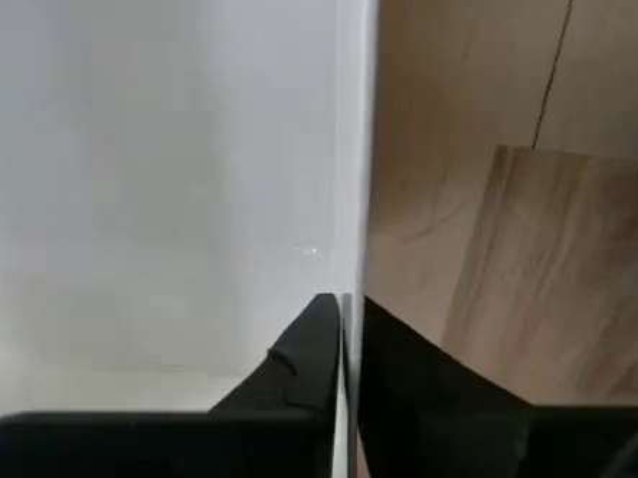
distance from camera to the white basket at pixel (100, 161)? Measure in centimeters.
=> I'd say 12.4 cm.
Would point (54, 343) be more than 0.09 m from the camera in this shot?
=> Yes
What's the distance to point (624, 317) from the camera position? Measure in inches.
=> It's about 5.3 in away.
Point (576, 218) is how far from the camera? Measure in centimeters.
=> The depth is 12.1 cm.
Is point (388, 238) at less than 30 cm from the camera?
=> Yes
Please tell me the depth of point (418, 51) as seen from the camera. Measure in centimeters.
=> The depth is 10.5 cm.
